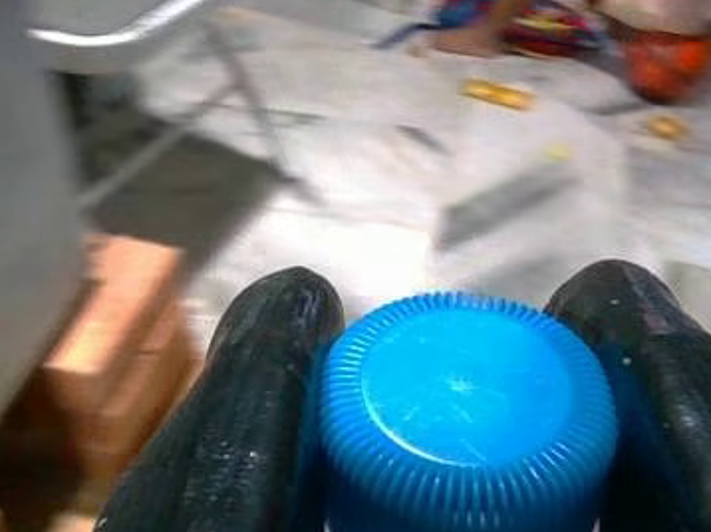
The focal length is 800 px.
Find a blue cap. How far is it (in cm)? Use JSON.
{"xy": [469, 431], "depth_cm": 7.0}
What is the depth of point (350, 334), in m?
0.08
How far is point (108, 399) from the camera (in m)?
0.84
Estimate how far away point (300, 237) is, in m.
1.27
